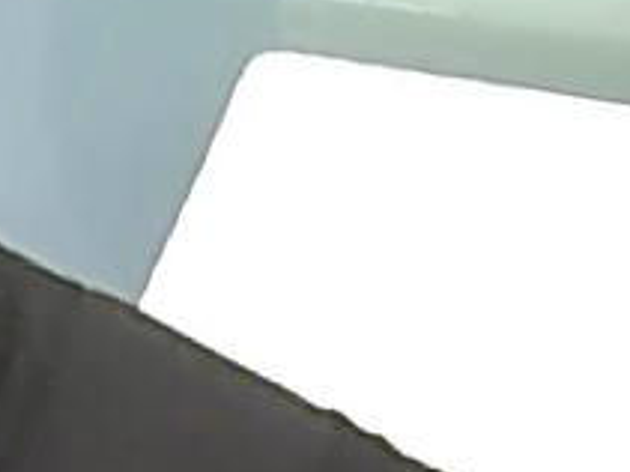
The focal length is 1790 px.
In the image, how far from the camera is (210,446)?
0.983ft

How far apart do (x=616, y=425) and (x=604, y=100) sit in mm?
145

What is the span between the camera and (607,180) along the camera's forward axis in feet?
2.090

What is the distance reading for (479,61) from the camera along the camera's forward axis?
0.631m

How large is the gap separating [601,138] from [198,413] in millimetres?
348

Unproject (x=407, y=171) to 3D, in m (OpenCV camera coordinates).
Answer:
(0.033, -0.023, 0.650)

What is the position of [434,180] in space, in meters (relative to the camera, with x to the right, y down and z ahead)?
(0.043, -0.020, 0.650)

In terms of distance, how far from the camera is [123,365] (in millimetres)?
301

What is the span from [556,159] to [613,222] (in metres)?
0.034

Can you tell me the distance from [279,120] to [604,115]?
4.61 inches

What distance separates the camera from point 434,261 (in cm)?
67.2

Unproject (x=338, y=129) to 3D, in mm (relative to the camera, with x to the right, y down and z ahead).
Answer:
(8, -38, 642)

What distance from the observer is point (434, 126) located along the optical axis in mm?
631

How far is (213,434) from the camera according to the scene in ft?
0.987

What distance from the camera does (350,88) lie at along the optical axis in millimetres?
626

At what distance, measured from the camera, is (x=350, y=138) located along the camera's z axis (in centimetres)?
64.4

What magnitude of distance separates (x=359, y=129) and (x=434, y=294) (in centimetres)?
7.8
